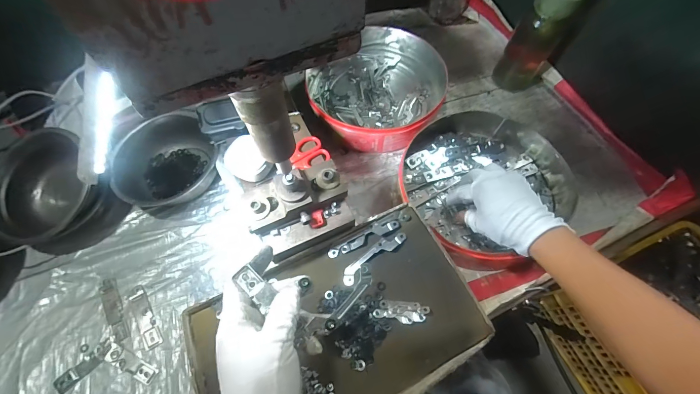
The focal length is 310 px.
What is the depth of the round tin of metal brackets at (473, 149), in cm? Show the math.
Endpoints: (421, 130), (526, 262)
Real size ≈ 26.7 cm
Size in the image = √((526 − 421)² + (262 − 130)²) = 169 px
Depth = focal length × real size / size in the image = 310 × 26.7 / 169 = 49.0 cm
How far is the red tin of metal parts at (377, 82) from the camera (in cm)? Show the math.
Endpoints: (334, 130), (425, 40)
Real size ≈ 23.7 cm
Size in the image = √((425 − 334)² + (130 − 40)²) = 128 px
Depth = focal length × real size / size in the image = 310 × 23.7 / 128 = 57.4 cm
